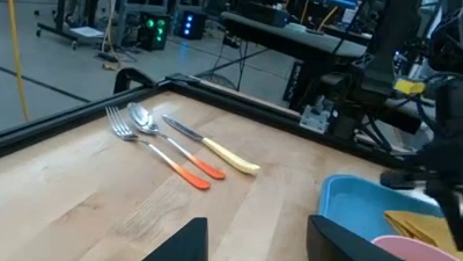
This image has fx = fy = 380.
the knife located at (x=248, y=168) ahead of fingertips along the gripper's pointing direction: 401 millimeters.
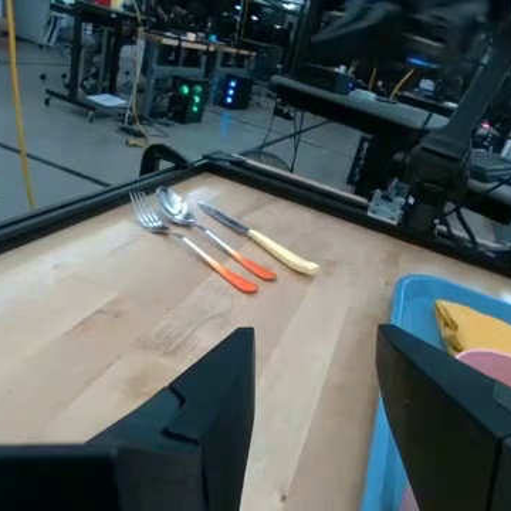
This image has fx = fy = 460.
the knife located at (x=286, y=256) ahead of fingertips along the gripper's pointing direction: 418 millimeters.
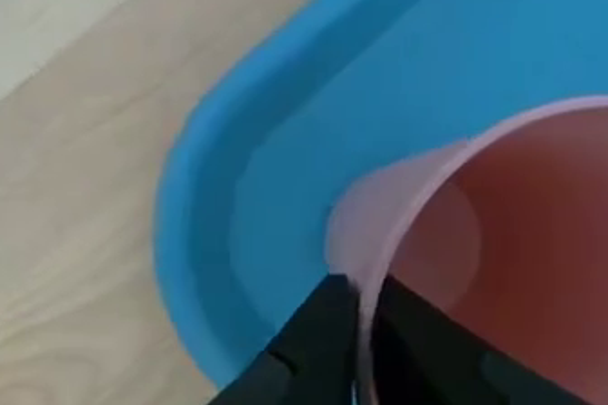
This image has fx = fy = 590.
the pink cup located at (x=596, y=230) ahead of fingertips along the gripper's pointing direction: 32 millimeters.
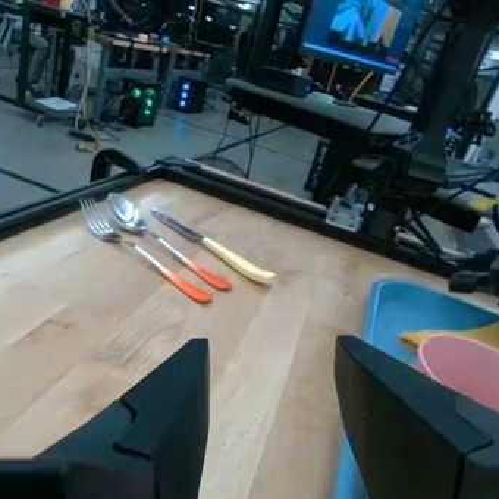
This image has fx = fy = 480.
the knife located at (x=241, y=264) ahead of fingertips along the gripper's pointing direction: 418 millimeters.
